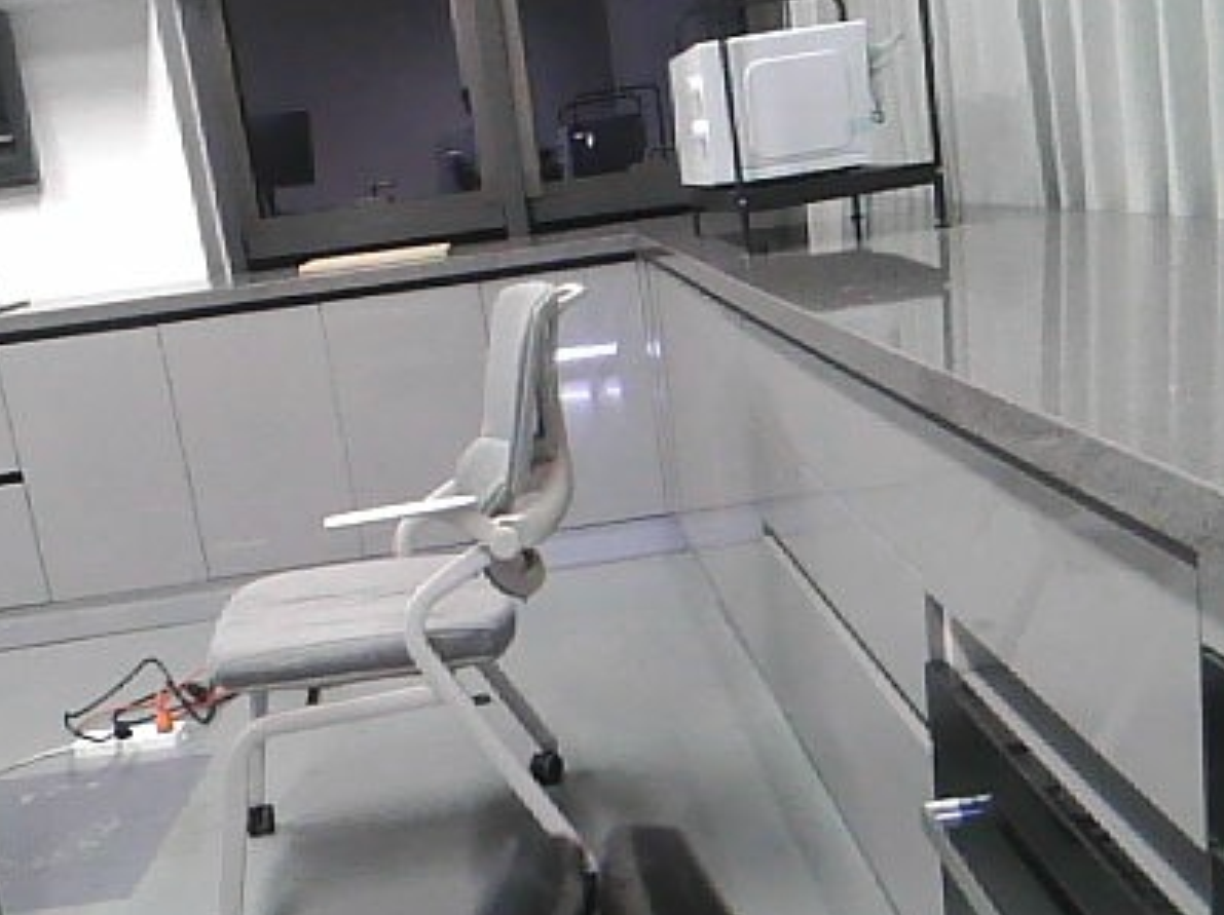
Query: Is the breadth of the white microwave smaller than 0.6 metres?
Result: yes
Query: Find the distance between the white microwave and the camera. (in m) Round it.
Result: 2.7 metres
